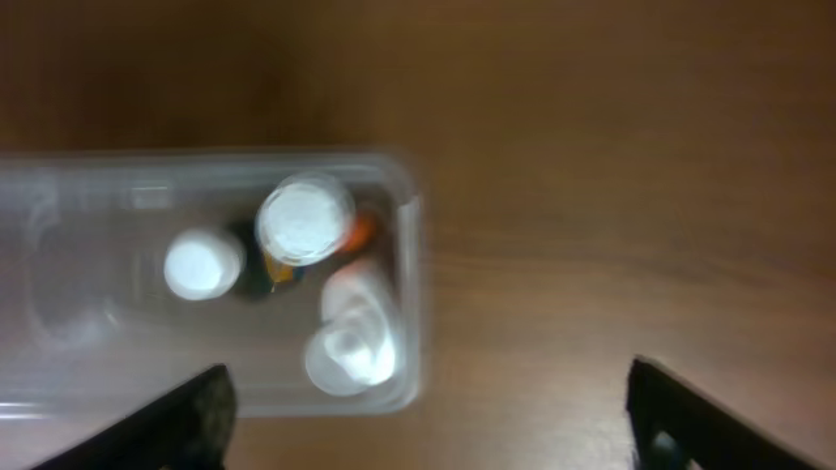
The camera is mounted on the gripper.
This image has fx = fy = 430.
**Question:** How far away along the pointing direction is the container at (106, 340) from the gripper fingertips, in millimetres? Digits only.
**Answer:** 193

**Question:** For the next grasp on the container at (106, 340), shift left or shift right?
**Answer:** left

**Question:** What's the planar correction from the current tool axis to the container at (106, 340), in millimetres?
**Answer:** 244 to the left / 143 down

